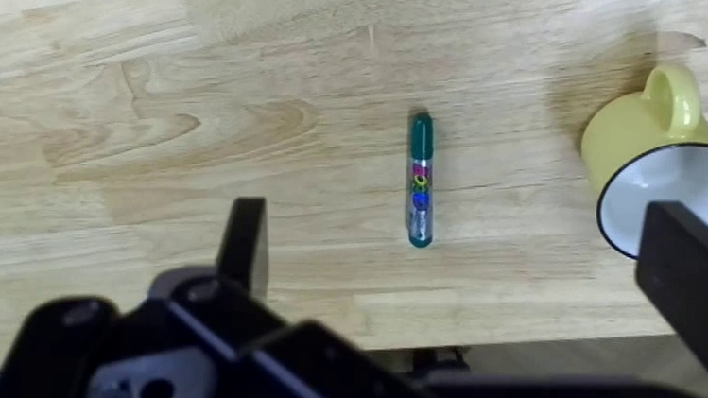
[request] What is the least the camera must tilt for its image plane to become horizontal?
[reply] 36 degrees
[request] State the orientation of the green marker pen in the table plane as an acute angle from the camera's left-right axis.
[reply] 87 degrees
